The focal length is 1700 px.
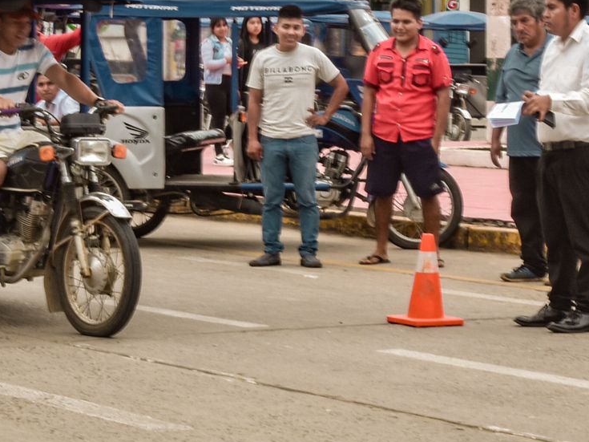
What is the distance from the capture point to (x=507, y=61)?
1211 centimetres

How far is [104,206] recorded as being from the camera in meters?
9.24

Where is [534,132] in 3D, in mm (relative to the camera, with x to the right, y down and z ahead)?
(1677, -614, 11817)

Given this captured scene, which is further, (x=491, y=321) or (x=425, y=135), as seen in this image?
(x=425, y=135)

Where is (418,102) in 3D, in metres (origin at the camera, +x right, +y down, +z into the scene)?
(0.92, -0.88, 12.52)

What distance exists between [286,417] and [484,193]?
11.4 metres

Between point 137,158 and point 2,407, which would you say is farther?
point 137,158

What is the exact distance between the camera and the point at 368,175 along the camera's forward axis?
42.2ft

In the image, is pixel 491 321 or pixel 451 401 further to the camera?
pixel 491 321

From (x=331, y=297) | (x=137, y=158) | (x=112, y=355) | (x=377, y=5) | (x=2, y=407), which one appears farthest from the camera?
(x=377, y=5)

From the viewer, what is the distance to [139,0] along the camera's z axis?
420 inches

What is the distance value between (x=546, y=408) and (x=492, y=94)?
1542cm

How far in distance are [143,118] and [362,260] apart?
2.48m

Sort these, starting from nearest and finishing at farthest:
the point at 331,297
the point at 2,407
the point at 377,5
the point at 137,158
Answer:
the point at 2,407 < the point at 331,297 < the point at 137,158 < the point at 377,5

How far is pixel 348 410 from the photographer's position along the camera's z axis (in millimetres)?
7446

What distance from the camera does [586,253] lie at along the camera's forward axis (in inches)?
383

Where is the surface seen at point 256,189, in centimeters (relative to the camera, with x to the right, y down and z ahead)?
(-33, -27, 1447)

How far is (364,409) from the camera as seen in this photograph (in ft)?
24.5

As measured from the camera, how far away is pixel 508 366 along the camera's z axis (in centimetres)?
864

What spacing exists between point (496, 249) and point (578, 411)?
7.24 metres

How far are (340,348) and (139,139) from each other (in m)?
5.80

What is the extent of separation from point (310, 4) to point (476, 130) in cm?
1785

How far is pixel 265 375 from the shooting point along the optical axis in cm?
830
